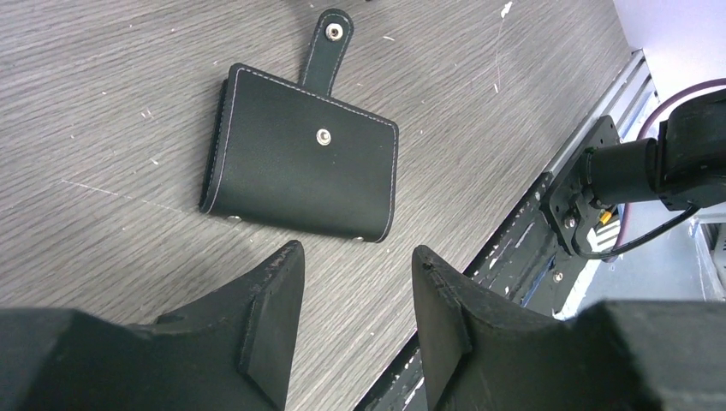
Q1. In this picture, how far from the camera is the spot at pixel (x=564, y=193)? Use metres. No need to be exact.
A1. Its depth is about 0.36 m.

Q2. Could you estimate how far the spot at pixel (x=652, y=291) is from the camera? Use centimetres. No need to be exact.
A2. 49 cm, roughly.

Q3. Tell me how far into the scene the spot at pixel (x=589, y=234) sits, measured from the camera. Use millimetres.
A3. About 385 mm.

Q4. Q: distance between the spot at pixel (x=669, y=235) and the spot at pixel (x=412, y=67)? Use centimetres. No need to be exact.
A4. 52 cm or so.

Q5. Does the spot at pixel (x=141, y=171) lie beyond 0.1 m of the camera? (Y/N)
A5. Y.

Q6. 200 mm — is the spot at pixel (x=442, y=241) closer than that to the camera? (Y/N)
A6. N.

